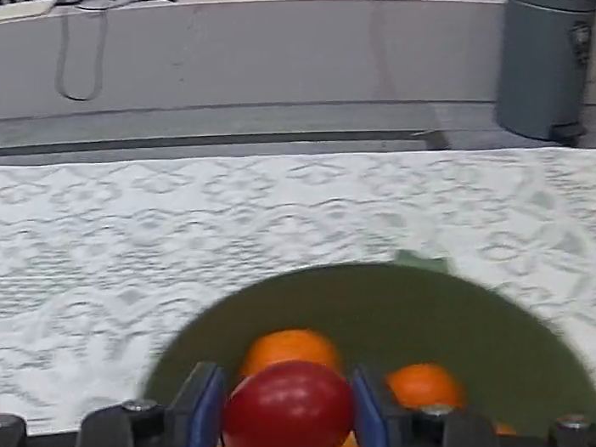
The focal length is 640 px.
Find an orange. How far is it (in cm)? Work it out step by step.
Pixel: (296, 337)
Endpoints: (246, 355), (336, 349)
Apparent span = sqrt((336 - 246)^2 + (355 - 349)^2) = 90 px
Real span ≈ 4.4 cm
Depth = focal length * real span / apparent span = 640 * 4.4 / 90 = 31.3 cm
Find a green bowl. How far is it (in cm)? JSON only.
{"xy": [385, 314], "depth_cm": 33.3}
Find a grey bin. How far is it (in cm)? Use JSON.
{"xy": [546, 38], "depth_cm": 146.5}
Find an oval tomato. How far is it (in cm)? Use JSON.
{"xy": [291, 414], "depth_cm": 13.4}
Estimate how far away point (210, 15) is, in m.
1.665
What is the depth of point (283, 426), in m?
0.134
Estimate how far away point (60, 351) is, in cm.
39.5
